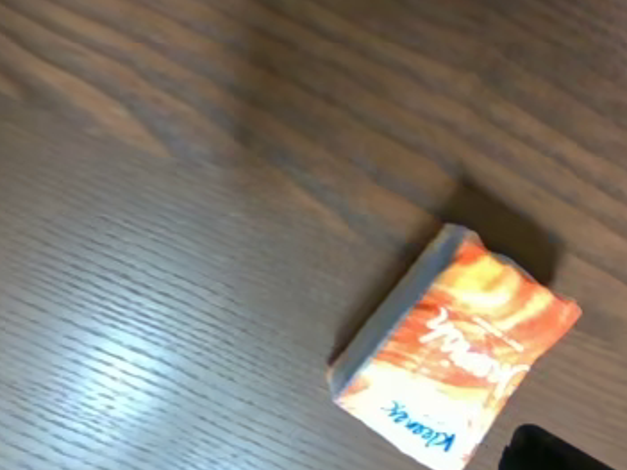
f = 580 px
(1) For a two-finger grasp, how wide is the orange packet in millimeters?
Solution: 49
(2) How long is the orange packet in millimeters?
Solution: 71
(3) Estimate the distance between the camera and the orange packet. [millimeters]
Solution: 187
